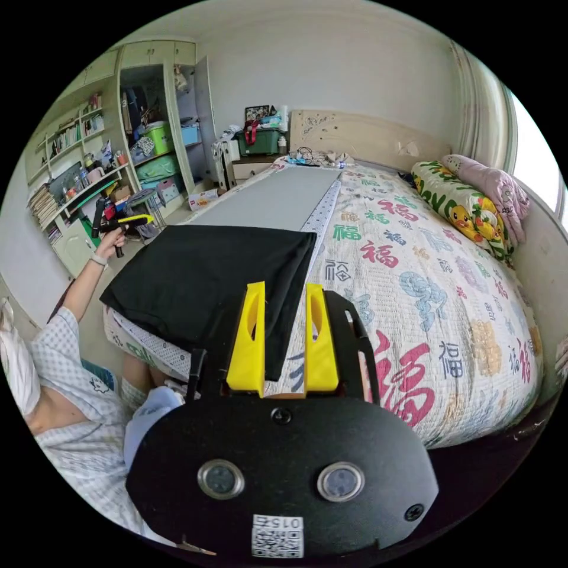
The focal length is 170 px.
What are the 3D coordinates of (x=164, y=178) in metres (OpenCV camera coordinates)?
(-1.704, -1.538, 1.686)

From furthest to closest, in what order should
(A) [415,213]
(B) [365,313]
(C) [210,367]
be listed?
(A) [415,213] → (B) [365,313] → (C) [210,367]

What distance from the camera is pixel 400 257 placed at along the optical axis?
0.446 meters

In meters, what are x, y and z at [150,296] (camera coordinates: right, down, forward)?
(-0.355, 0.023, 0.357)

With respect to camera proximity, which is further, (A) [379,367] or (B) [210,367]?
(A) [379,367]

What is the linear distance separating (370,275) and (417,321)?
0.547 feet

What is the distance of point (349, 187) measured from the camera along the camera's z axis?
0.901 meters

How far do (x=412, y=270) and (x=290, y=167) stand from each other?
141.6 cm

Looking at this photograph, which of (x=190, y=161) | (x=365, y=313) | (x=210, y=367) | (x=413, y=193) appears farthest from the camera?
(x=190, y=161)

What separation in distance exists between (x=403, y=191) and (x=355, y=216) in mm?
863

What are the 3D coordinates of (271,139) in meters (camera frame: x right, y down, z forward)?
(-0.153, -1.746, 1.520)

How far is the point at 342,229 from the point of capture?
1.801 ft

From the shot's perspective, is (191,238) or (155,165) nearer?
(191,238)

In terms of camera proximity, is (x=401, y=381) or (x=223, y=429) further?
(x=401, y=381)

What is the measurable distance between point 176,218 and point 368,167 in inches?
96.73

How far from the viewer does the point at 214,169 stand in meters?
2.213

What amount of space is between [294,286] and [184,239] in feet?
1.429

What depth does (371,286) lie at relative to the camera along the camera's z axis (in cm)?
38.2

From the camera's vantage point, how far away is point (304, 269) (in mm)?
407

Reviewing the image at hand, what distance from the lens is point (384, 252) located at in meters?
0.459

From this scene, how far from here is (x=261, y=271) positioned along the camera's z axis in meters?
0.397

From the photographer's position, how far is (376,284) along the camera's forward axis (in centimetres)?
38.5

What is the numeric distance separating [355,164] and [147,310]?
215.7 cm
